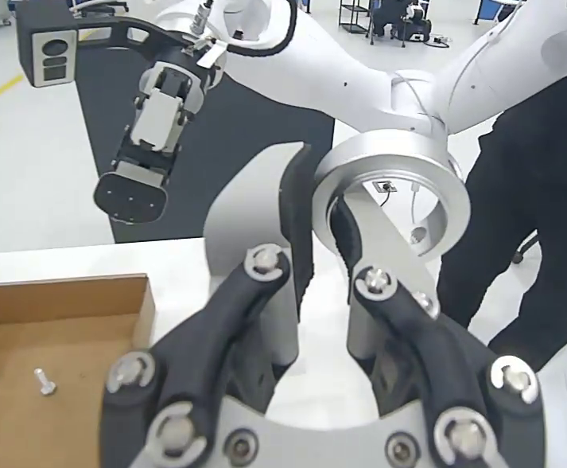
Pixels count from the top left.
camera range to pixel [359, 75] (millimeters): 454
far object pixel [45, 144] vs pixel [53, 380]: pixel [45, 144]
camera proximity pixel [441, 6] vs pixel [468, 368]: pixel [468, 368]
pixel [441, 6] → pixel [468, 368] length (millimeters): 7059
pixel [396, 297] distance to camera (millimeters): 85
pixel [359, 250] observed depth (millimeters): 105
